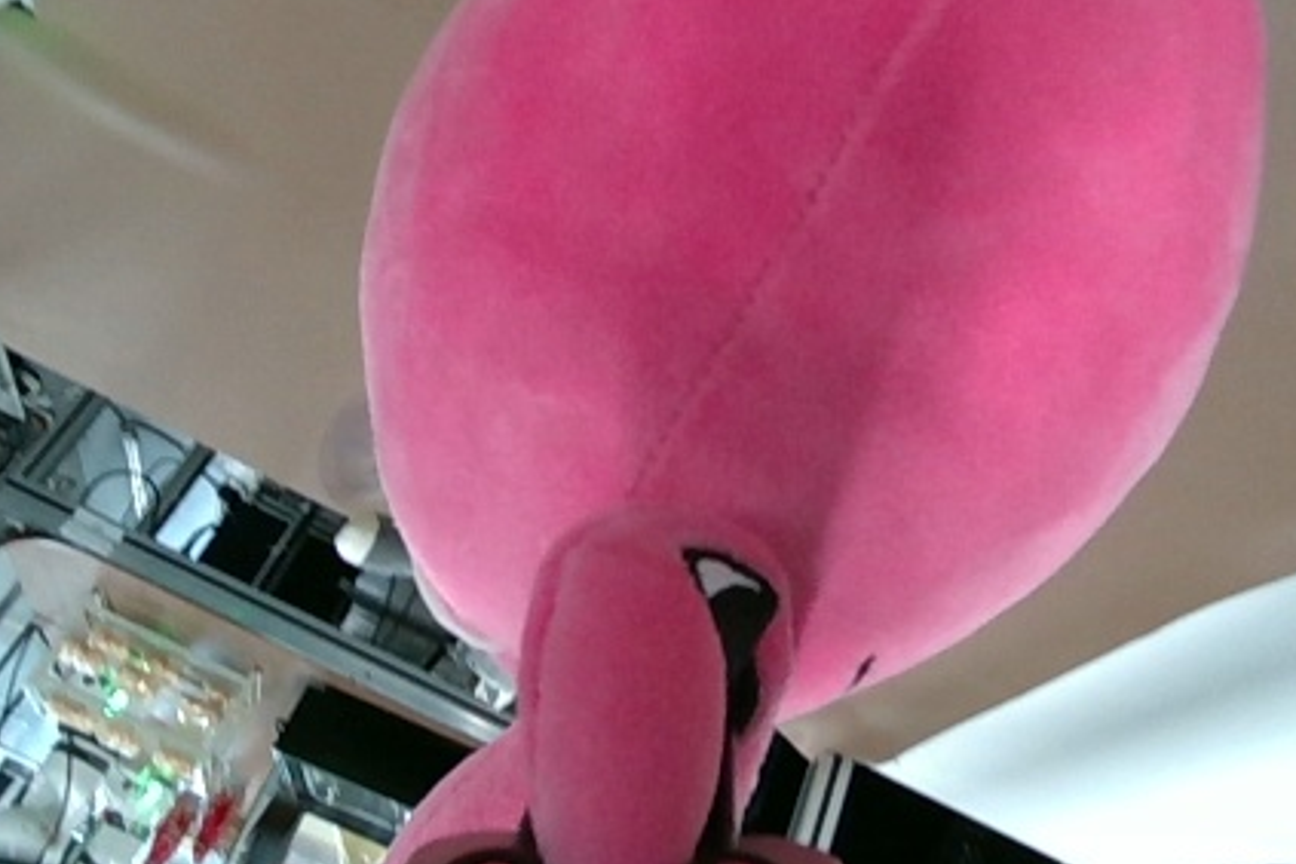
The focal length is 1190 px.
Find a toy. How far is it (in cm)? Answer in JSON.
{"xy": [862, 231], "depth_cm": 17.1}
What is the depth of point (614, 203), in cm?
17.1
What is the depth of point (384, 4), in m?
0.711
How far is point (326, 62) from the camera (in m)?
0.766
